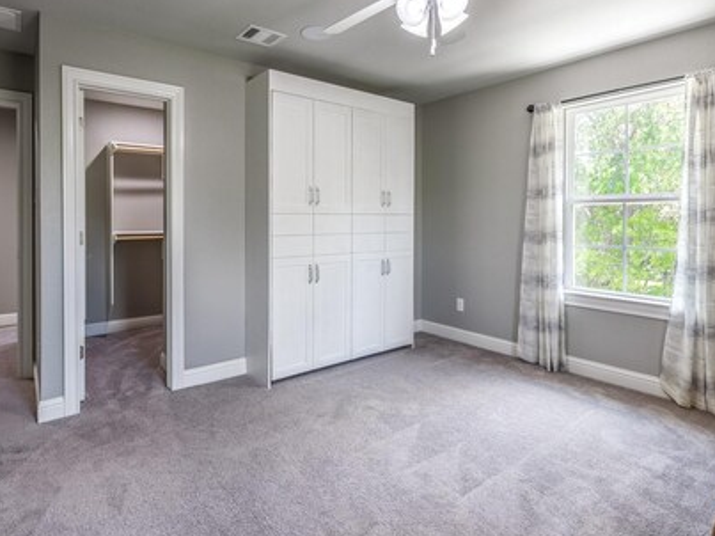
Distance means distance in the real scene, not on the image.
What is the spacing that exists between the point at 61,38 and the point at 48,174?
0.84 metres

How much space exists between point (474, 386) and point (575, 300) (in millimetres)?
1100

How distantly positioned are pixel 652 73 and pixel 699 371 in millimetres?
1978

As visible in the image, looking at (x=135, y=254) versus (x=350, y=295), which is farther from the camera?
(x=135, y=254)

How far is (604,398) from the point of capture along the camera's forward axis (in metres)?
3.34

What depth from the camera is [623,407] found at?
3.20 metres

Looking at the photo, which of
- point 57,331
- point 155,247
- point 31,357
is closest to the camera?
point 57,331

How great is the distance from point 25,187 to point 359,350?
2889 mm

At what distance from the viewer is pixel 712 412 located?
3105 mm

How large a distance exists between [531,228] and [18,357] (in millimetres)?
4156

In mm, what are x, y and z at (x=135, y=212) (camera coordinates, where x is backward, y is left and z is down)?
(-4544, 2412, -612)

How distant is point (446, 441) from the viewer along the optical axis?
2.65 meters

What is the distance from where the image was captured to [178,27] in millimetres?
2622

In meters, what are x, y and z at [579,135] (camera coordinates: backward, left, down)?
(-3.72, -1.74, -1.08)

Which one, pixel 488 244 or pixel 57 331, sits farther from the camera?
pixel 488 244

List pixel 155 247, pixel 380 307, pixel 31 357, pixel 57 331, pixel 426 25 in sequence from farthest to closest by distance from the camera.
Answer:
pixel 155 247
pixel 380 307
pixel 31 357
pixel 57 331
pixel 426 25

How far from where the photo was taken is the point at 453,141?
449 centimetres

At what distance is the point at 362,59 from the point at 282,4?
1.11 m

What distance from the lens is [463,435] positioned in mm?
2720

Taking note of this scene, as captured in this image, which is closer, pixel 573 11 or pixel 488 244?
pixel 573 11

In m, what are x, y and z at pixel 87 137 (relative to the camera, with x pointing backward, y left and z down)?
(-4.13, 2.74, -1.32)

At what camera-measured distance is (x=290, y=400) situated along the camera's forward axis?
307 cm

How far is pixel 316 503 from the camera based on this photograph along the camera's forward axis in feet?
6.66
